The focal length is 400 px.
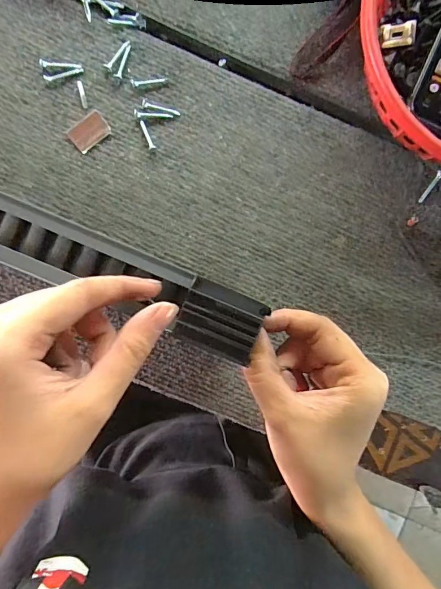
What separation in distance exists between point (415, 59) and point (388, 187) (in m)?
0.092

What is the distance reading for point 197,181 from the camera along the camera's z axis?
31.7 cm

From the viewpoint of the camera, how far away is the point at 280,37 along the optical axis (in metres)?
0.322

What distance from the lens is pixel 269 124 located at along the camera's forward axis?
321 millimetres

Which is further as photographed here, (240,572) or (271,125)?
(271,125)

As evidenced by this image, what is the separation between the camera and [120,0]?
0.313m

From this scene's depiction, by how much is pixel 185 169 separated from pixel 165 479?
232 millimetres

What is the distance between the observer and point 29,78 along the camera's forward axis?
0.313 metres

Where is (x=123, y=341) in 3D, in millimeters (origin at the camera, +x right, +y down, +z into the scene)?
(-45, 22, 184)

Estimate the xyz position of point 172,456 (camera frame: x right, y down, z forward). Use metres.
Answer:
(-0.044, 0.146, 0.359)

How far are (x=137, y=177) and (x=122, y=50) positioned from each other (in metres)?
0.101

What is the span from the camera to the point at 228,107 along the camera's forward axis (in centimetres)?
31.9

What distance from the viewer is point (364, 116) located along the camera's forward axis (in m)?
0.327

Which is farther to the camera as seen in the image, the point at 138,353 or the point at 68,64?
the point at 68,64

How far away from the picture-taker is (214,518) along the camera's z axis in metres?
0.240

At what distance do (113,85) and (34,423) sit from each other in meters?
0.263

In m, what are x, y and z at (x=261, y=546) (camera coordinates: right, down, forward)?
(0.023, 0.138, 0.219)

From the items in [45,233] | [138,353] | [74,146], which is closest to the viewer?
[138,353]

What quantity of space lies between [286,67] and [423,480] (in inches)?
14.10

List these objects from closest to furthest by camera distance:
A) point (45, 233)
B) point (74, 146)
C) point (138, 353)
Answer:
point (138, 353) → point (45, 233) → point (74, 146)

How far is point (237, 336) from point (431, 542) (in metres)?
1.784

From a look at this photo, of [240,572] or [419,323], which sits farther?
[419,323]

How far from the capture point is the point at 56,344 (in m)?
0.211
